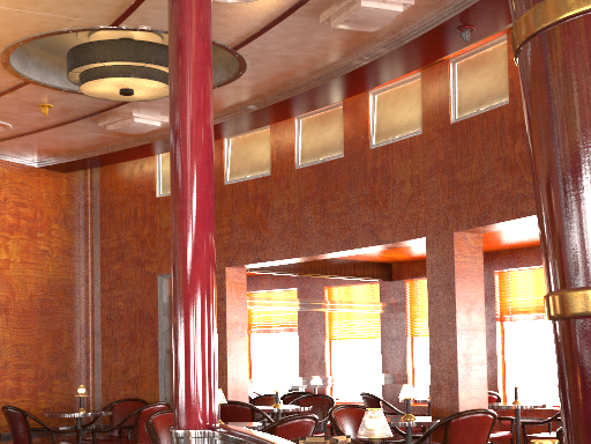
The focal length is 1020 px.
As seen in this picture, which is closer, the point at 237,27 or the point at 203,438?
the point at 203,438

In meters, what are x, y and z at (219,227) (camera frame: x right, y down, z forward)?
(-0.72, 0.05, 9.83)

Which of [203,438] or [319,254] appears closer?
[203,438]

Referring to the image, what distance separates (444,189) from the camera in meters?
7.52

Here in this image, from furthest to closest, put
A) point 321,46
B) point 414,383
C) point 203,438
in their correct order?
point 414,383, point 321,46, point 203,438

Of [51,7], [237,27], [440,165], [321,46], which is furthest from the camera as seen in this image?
[440,165]

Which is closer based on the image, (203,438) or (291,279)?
(203,438)

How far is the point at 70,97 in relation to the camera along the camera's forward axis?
26.2ft

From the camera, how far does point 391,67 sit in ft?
23.5

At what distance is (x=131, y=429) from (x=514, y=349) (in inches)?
158

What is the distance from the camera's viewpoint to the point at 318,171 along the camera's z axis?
349 inches

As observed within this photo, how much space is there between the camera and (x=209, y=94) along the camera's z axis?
15.8 feet

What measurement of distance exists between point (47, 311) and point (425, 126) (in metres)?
4.63

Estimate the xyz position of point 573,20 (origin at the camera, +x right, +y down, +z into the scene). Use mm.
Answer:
(212, -153, 793)

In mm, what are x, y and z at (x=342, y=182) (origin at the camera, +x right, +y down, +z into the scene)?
(391, -330, 8602)

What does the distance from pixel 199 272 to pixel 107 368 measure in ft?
20.8

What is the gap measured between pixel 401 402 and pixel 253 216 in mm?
3339

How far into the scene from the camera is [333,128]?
8.81 metres

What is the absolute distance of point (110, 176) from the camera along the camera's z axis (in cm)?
1093

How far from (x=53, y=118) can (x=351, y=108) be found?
2477mm

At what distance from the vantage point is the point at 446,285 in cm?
744

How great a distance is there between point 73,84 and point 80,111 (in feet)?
2.21

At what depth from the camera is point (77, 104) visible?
8.19 meters
